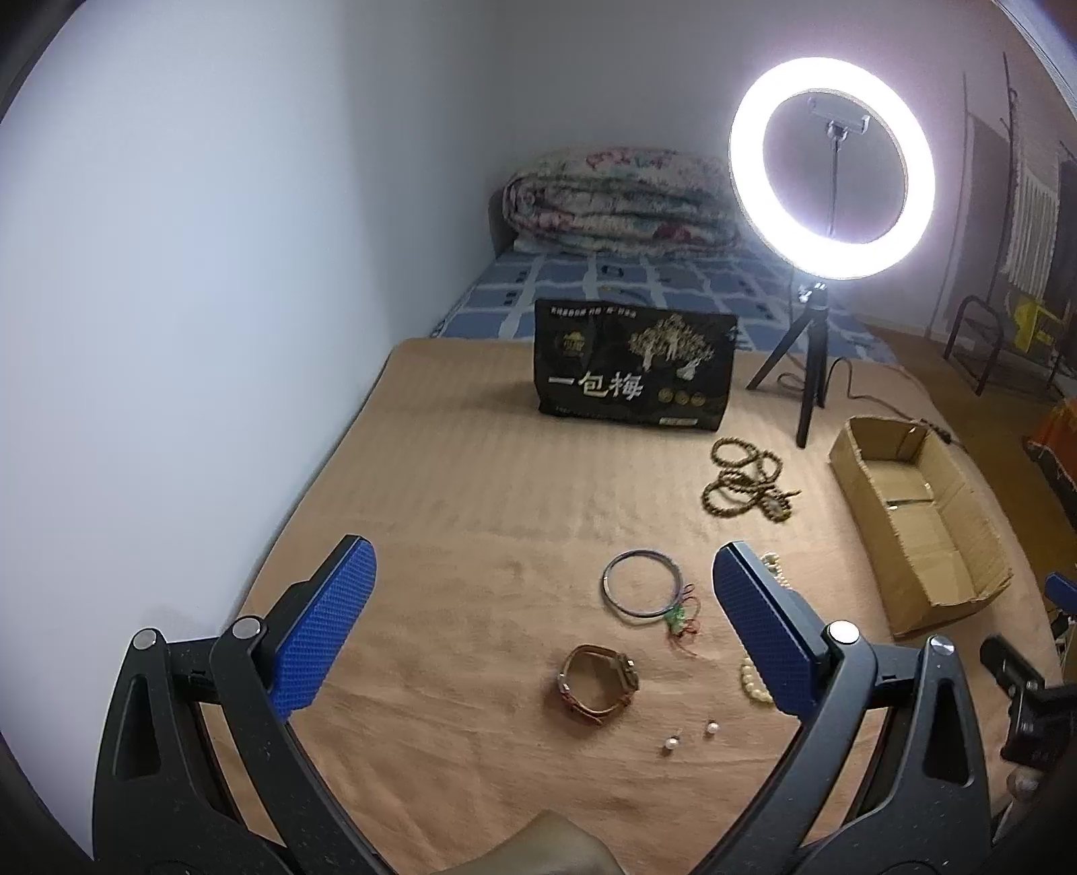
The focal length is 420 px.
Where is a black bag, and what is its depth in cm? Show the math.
Position in the image: (618, 363)
Edge pixels: (534, 354), (731, 373)
Size in the image = √((731 - 534)² + (373 - 354)²) = 198 px
Physical size ≈ 23.6 cm
Distance = focal length × physical size / size in the image = 420 × 23.6 / 198 = 50.1 cm
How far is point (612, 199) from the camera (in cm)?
104.5
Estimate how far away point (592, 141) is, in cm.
125.3
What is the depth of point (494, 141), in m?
1.038
